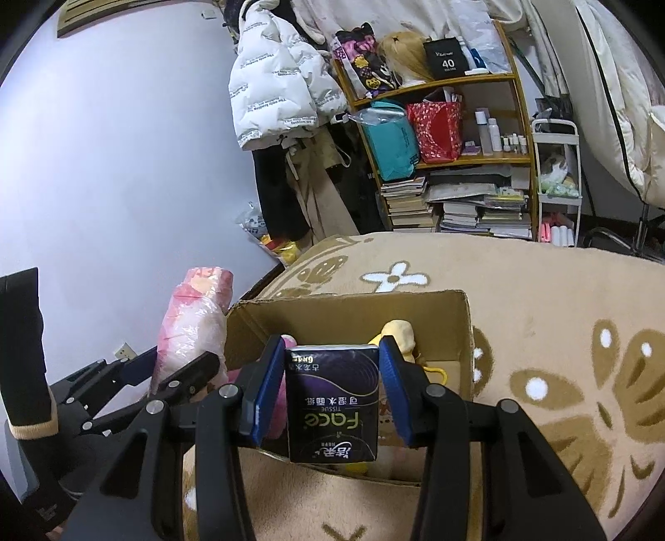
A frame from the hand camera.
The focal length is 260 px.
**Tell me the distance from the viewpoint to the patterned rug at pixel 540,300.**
Roughly 259 mm.

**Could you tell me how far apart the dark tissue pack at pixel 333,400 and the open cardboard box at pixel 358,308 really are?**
Roughly 123 mm.

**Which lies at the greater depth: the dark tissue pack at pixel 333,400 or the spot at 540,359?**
The spot at 540,359.

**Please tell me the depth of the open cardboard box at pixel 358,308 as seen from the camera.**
Roughly 228 mm.

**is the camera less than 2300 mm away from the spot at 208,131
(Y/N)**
Y.

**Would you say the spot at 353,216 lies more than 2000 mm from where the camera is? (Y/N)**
N.

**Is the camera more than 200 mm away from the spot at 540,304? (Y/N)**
Y.

